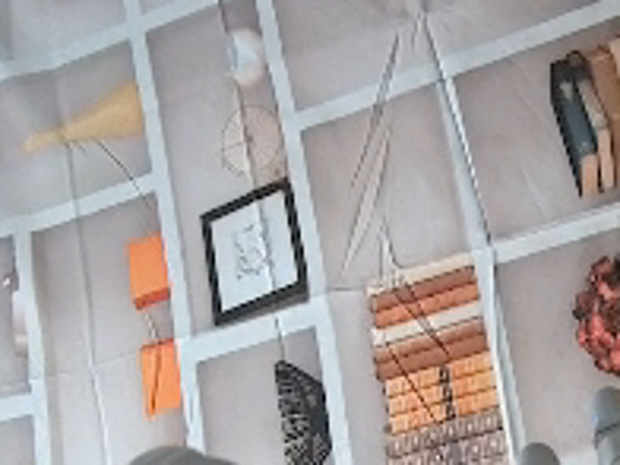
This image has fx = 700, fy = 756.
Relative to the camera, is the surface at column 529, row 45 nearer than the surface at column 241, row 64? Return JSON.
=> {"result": true}
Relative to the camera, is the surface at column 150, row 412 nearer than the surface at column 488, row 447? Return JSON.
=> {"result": false}
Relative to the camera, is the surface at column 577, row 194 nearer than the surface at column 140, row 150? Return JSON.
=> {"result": true}
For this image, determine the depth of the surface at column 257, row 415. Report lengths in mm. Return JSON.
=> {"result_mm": 667}
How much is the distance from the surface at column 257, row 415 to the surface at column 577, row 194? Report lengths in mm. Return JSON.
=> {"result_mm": 339}
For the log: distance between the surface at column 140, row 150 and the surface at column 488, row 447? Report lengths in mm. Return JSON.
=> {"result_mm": 449}
